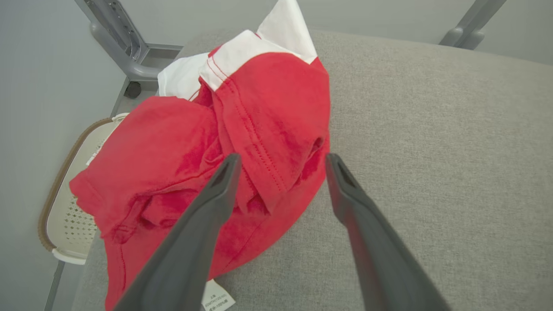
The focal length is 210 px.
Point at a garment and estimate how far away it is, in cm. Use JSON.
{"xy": [268, 108], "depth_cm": 14.5}
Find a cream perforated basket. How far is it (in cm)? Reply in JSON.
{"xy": [65, 216], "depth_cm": 42.6}
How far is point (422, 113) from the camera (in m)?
0.25
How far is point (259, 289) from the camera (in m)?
0.18
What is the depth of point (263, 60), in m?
0.16
